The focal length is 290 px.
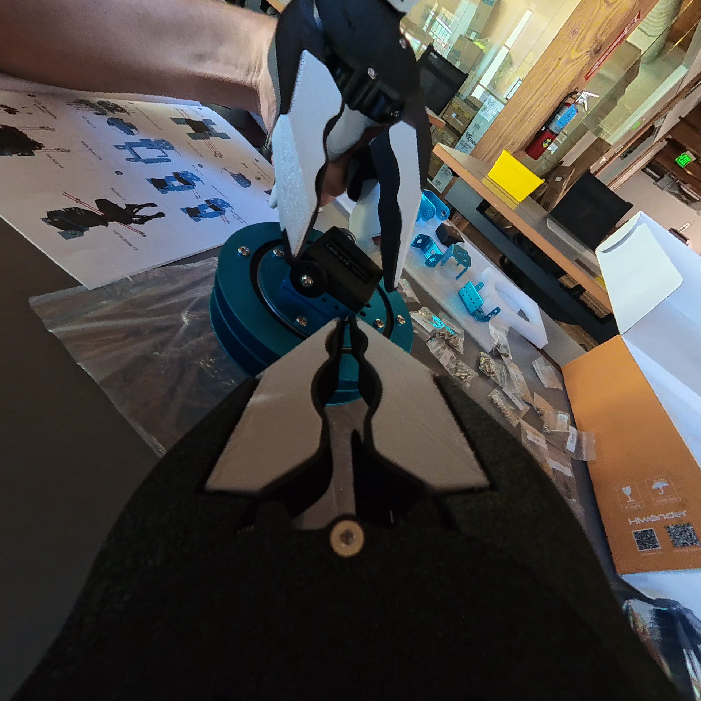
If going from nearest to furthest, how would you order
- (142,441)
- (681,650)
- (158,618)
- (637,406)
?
(158,618) → (142,441) → (681,650) → (637,406)

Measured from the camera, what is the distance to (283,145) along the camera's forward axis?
0.136 m

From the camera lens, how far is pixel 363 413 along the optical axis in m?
0.228

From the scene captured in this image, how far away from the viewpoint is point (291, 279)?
0.475ft

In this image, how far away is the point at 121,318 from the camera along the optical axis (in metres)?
0.182

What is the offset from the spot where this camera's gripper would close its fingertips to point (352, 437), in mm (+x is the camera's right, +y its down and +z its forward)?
(2, 77, 57)

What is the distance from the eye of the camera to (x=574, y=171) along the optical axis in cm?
359.4

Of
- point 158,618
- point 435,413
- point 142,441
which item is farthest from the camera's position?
point 142,441

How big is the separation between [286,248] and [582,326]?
1.305 m

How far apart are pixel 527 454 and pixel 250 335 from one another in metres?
0.112

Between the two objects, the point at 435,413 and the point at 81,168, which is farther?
the point at 81,168

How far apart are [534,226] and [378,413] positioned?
1.332 m

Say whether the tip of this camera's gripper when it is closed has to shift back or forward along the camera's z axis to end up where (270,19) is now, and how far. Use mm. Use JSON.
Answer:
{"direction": "forward", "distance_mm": 61}

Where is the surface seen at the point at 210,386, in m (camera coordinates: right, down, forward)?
(-0.088, 0.022, 0.184)

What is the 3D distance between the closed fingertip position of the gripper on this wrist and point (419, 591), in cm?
12.0

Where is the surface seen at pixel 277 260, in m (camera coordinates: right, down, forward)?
(-0.041, -0.050, 0.164)

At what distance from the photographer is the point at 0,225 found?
0.181 m

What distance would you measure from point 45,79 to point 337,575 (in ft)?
1.381

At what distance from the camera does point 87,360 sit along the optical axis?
16.0 cm

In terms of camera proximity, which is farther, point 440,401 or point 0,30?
point 0,30

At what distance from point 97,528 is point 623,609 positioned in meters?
0.336

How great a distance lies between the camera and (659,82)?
3.919 metres

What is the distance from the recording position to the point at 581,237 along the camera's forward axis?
73.09 inches

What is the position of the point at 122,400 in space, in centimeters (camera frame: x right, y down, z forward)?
(-12.2, 2.7, 15.7)

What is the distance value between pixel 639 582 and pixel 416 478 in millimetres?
329

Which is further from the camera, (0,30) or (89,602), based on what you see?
(0,30)

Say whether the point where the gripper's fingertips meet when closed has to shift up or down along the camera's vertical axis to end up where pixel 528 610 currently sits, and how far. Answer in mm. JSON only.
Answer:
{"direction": "down", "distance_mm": 53}
